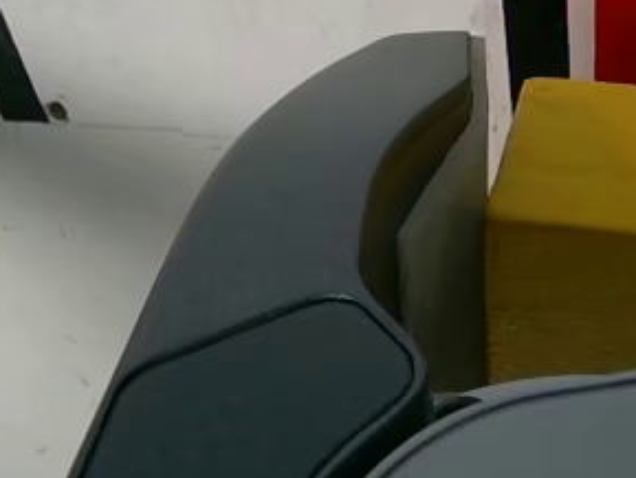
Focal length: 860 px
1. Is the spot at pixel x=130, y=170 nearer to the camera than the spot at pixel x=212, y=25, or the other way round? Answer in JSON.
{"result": "spot at pixel x=212, y=25"}
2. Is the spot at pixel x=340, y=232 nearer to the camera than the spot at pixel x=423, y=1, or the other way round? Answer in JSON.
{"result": "spot at pixel x=340, y=232"}
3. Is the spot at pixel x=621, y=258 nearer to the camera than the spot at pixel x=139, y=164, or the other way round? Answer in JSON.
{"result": "spot at pixel x=621, y=258"}
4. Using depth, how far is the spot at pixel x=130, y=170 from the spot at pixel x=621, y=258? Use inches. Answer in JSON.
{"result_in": 9.5}
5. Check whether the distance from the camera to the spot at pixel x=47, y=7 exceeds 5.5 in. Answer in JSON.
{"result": true}
